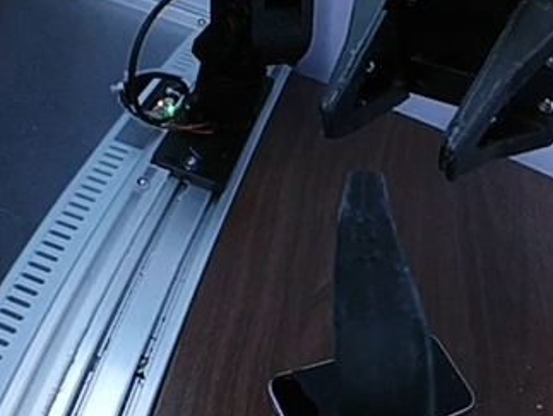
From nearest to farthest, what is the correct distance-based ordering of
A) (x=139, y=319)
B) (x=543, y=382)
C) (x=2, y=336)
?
1. (x=2, y=336)
2. (x=139, y=319)
3. (x=543, y=382)

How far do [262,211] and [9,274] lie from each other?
0.712 ft

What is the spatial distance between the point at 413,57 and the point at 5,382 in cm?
29.6

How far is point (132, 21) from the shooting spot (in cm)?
66.0

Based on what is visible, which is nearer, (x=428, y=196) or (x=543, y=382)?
(x=543, y=382)

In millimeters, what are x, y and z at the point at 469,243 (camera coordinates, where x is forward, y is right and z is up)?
(545, 189, -35)

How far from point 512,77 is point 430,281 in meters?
0.33

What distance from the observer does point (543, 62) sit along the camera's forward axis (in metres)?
0.18

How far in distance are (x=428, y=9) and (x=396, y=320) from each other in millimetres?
195

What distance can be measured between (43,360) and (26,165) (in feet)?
0.59

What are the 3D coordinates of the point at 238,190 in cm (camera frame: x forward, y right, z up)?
(50.6, -3.3, 1.5)

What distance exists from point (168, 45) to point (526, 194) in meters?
0.45

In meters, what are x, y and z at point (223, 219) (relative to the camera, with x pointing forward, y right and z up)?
(0.475, -0.043, -0.010)

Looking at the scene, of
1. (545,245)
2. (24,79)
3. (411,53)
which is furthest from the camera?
(545,245)

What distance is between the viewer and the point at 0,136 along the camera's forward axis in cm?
46.7

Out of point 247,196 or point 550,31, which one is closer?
point 550,31

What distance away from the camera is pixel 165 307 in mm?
399

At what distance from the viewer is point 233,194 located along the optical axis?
50.2 cm

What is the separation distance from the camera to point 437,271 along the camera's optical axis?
1.651ft

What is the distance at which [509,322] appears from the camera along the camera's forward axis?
18.90 inches

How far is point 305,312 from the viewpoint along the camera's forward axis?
432 millimetres

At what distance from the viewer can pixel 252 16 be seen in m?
0.45

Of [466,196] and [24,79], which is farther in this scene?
[466,196]
